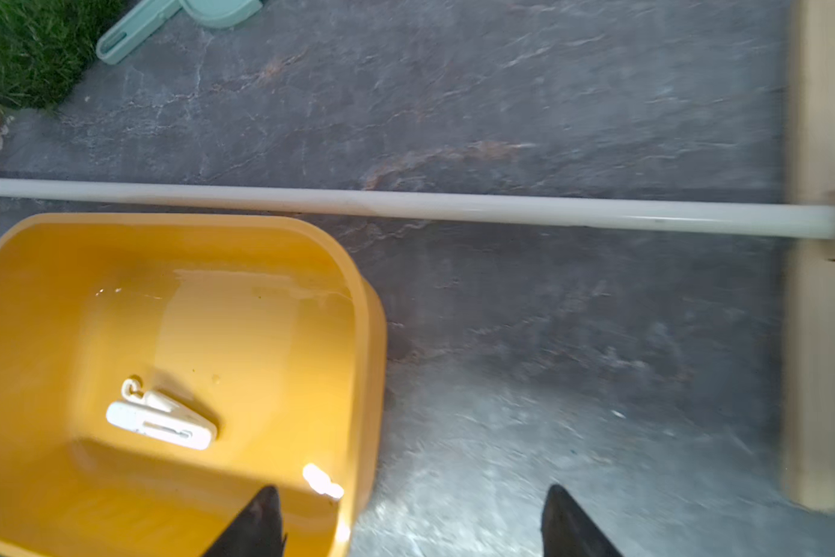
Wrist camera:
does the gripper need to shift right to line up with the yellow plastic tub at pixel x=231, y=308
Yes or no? No.
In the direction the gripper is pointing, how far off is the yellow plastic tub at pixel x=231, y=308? 16.0 cm.
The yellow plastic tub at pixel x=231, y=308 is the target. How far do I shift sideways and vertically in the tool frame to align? 11.5 cm to the left / 4.1 cm down.
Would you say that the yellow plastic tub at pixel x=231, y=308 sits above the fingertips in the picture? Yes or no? Yes.
